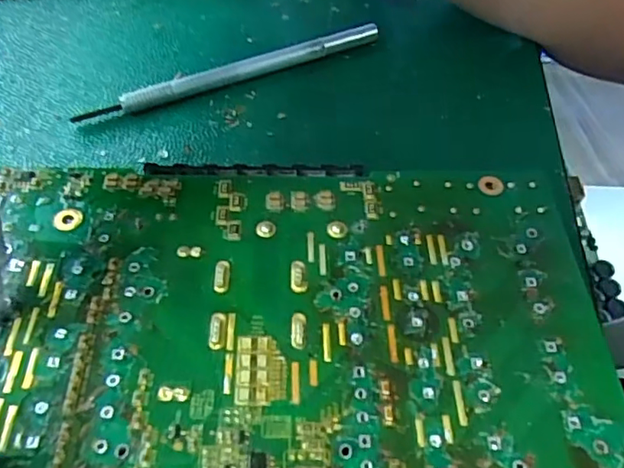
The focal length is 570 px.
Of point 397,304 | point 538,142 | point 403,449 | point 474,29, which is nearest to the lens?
point 403,449

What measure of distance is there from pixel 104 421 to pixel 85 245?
1.96 inches

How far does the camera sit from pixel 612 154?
1167 millimetres

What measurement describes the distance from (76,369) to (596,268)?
859mm

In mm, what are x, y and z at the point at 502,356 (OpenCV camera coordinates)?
(46, 30, 140)

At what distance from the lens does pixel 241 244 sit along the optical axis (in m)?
0.16

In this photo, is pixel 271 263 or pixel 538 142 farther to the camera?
pixel 538 142

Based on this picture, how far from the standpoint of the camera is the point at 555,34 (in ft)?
0.83

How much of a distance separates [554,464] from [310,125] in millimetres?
149

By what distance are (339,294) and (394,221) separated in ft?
0.10

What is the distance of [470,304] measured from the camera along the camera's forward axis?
14.8 centimetres

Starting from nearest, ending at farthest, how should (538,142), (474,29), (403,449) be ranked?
(403,449)
(538,142)
(474,29)

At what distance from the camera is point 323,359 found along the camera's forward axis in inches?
5.42

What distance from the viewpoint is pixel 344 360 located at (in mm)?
138

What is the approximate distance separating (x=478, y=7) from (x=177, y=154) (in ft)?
0.47

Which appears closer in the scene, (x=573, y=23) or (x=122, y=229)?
(x=122, y=229)

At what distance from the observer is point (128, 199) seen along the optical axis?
16.5 centimetres

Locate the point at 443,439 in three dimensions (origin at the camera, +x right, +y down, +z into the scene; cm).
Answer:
(2.9, 4.5, 12.7)

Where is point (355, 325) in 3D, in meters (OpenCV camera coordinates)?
(0.011, 0.023, 0.143)

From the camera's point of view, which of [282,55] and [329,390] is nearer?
[329,390]

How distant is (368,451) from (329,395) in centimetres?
1.5

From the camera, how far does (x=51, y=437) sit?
12.4 centimetres

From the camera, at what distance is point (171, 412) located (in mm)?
128
